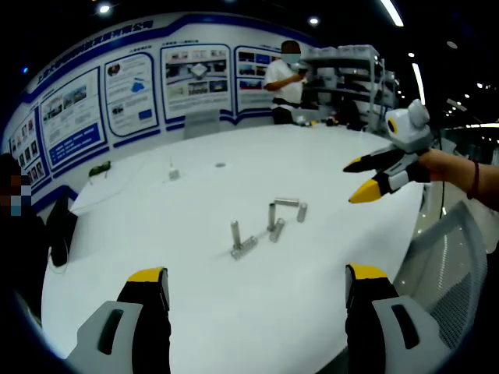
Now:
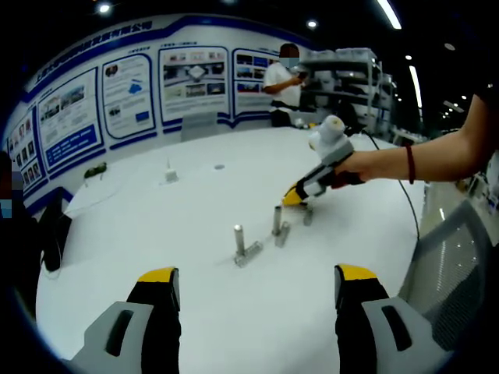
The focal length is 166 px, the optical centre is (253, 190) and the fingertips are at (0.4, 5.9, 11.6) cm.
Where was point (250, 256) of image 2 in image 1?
[246, 250]
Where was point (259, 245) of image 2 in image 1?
[254, 240]
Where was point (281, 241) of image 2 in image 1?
[276, 237]
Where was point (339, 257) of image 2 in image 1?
[331, 252]
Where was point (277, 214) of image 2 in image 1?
[271, 211]
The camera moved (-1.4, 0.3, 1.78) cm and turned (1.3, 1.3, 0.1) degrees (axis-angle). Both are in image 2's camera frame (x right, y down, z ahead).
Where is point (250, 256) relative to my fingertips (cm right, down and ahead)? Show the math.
Match in image 1: (246, 250)
Lens distortion: small
Without the rotation = (246, 250) rotated by (-1.3, -1.3, -0.1) degrees = (242, 254)
Disparity in x = 242 - 250 = -8 px, too small to triangulate
Estimated depth ≈ 24.8 cm
Right of the camera ≈ -0.5 cm
Down from the camera ≈ 10.5 cm
Offset = (right, down, depth) - fingertips = (-0.5, 10.5, 24.8) - (0.4, 5.9, 11.6) = (-0.9, 4.6, 13.2) cm
Would closing now pinch that exact spot? no
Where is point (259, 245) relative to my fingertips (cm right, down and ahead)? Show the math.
Match in image 1: (254, 240)
Lens distortion: small
Without the rotation = (254, 240) rotated by (-1.3, -1.3, -0.1) degrees = (250, 244)
Disparity in x = 250 - 259 = -9 px, too small to triangulate
Estimated depth ≈ 26.4 cm
Right of the camera ≈ 0.9 cm
Down from the camera ≈ 9.1 cm
Offset = (right, down, depth) - fingertips = (0.9, 9.1, 26.4) - (0.4, 5.9, 11.6) = (0.5, 3.2, 14.8) cm
Would closing now pinch that exact spot? no
